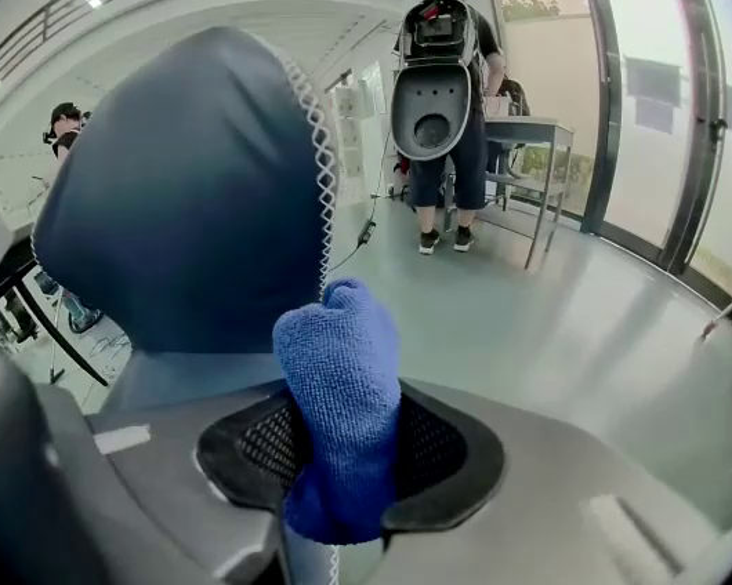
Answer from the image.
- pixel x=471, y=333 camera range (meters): 0.787
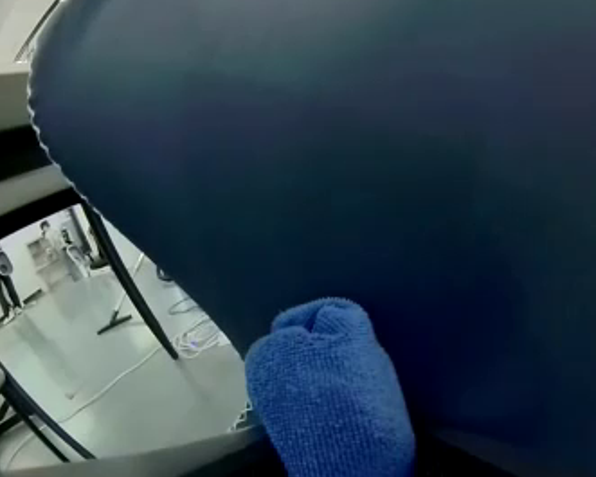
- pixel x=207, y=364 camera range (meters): 0.956
